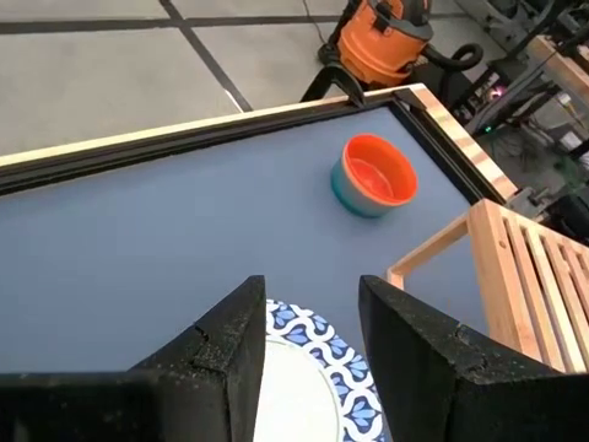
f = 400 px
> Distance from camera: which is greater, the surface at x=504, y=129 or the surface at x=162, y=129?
surface at x=504, y=129
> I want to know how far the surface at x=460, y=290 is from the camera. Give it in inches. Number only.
23.3
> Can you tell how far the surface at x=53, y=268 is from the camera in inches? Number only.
14.0
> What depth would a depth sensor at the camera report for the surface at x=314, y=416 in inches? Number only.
14.3
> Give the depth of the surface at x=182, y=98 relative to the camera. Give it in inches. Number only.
71.7
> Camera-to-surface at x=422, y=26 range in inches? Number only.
94.8
